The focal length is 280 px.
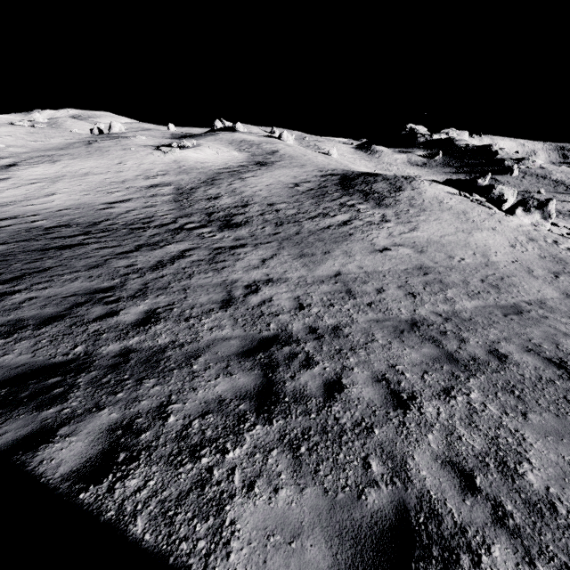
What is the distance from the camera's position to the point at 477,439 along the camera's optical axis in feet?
12.9

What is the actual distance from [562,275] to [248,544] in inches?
673

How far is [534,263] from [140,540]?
18695 millimetres

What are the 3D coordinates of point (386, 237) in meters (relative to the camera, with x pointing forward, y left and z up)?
(16.44, -5.88, 2.75)

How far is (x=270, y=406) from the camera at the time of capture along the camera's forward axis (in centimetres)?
435

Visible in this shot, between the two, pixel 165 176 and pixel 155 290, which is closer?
pixel 155 290

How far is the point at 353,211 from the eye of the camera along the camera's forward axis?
2138 centimetres

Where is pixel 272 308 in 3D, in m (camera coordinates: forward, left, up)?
(8.08, 0.37, -0.67)

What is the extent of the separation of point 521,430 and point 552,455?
0.43 metres

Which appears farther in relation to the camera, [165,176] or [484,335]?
[165,176]

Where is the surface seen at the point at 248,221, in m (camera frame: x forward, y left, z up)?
(18.94, 2.46, 4.23)

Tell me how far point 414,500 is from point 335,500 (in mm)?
850

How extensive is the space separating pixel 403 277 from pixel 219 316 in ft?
24.8

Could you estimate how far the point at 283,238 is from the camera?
15797 millimetres

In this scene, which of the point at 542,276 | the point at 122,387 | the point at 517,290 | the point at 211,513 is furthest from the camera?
the point at 542,276

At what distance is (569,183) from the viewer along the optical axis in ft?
237

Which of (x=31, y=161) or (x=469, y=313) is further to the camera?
(x=31, y=161)

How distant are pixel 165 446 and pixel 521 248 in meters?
20.1

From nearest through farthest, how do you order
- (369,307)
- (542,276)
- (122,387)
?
1. (122,387)
2. (369,307)
3. (542,276)

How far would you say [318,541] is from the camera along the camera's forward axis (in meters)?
2.62

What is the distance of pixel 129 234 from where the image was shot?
599 inches

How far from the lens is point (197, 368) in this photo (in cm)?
518

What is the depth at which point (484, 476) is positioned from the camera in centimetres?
336
